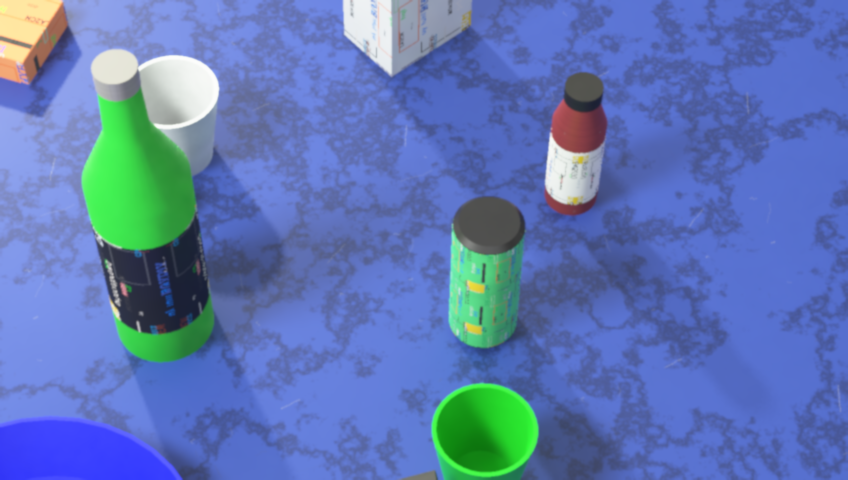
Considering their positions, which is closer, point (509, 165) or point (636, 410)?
point (636, 410)

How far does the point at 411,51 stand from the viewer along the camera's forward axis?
1.524 meters

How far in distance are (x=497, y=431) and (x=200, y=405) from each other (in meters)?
0.229

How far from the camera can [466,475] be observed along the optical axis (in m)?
1.221

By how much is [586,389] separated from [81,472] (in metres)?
0.385

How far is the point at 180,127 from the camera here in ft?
4.569

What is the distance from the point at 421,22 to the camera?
1.505m

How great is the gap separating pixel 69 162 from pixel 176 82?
115 mm

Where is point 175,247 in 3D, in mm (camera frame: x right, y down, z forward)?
(-177, 5, 1249)

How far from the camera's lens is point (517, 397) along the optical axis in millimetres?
1252

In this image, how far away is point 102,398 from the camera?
4.389 ft

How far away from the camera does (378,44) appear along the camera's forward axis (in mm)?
1515

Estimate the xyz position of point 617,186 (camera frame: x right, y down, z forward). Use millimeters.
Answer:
(161, -45, 1462)

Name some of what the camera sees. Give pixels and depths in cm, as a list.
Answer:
- cup (180, 102): 146.8 cm
- bottle (576, 146): 137.1 cm

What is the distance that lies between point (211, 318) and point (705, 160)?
0.437 metres

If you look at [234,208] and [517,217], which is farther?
[234,208]

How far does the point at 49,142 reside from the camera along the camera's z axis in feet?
4.866
